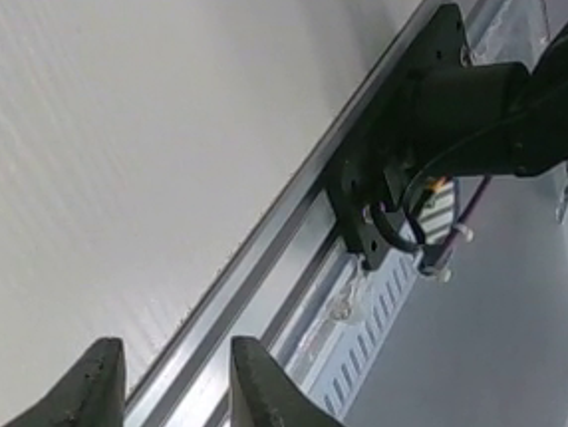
**Say how far the metal rail at (334,257) is from the point at (233,112). Use centimetres. Just the number.**
11.0

**Estimate depth: the metal rail at (334,257). Use centimetres. Just the number.**
41.2

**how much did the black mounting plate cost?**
can't tell its price from a photo.

**In this picture, how far from the camera is the point at (163,340), in centimetres? Just the number.**
30.0

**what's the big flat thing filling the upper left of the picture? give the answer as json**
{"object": "pale, smooth flat surface"}

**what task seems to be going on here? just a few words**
no clear task, gripper is empty

